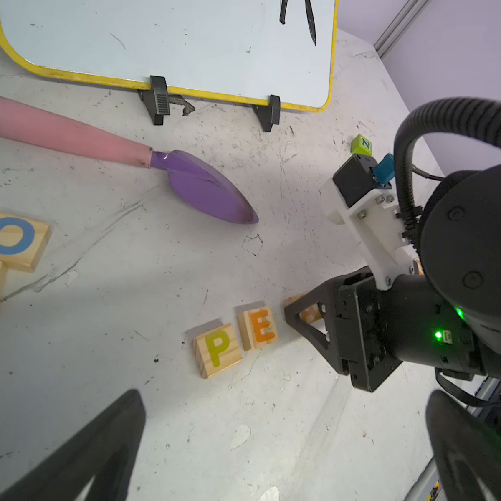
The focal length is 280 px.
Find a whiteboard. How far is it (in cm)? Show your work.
Pixel: (221, 49)
Edges: (9, 55), (332, 55)
Size in pixels = 332 - 9 = 323 px
Physical size ~ 34.0 cm
Distance from the camera = focal length * physical size / size in pixels = 280 * 34.0 / 323 = 29.5 cm
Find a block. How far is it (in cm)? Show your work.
Pixel: (13, 237)
Edges: (3, 261), (16, 215)
Size in pixels = sqrt((16 - 3)**2 + (261 - 215)**2) = 48 px
Physical size ~ 2.9 cm
Distance from the camera = focal length * physical size / size in pixels = 280 * 2.9 / 48 = 16.9 cm
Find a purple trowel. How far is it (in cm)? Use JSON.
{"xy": [21, 122], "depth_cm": 19.7}
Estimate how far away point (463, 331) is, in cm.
16.1
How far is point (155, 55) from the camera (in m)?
0.262
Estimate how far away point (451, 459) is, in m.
0.084
